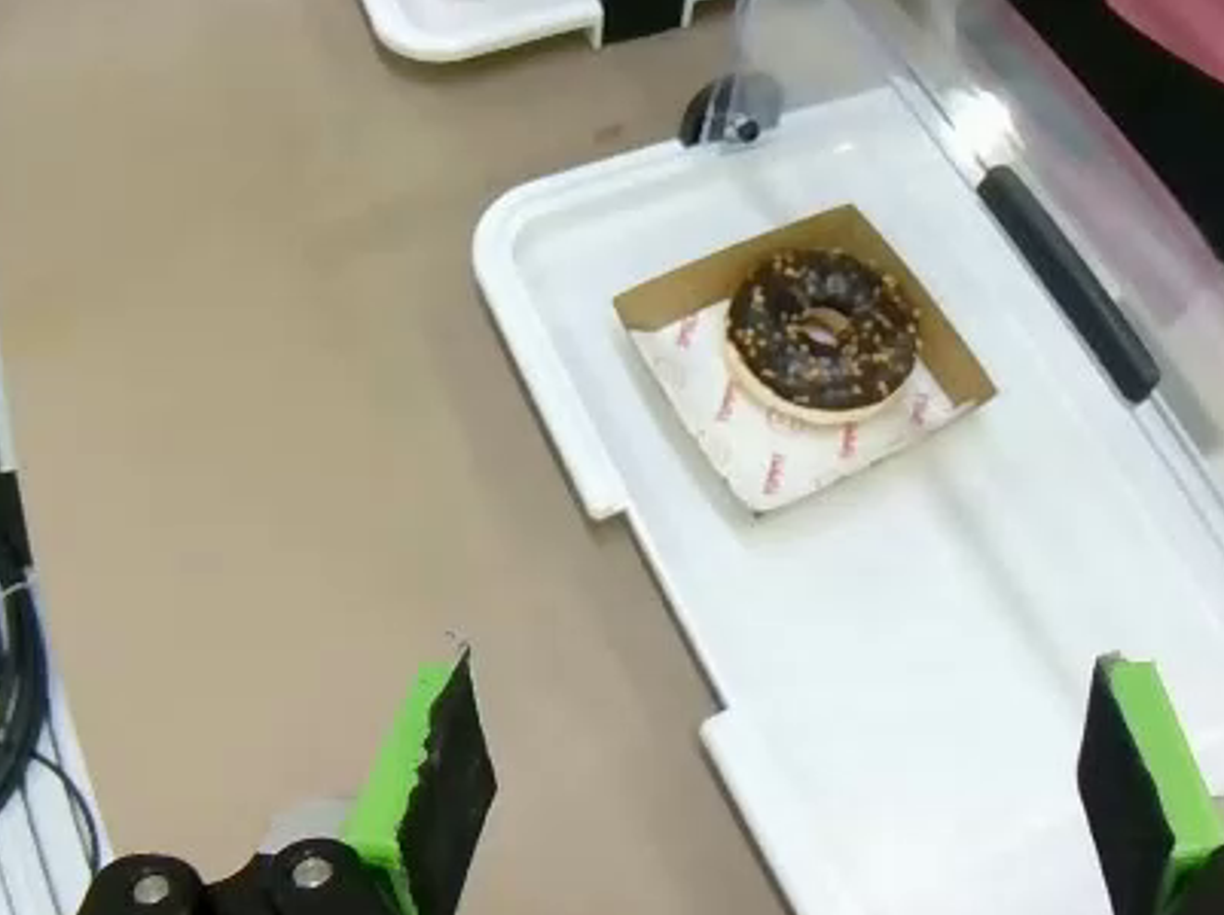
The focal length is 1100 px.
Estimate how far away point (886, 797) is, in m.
0.442
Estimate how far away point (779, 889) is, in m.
0.423
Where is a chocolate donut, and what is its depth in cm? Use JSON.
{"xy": [816, 324], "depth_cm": 52.7}
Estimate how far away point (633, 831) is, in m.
0.426
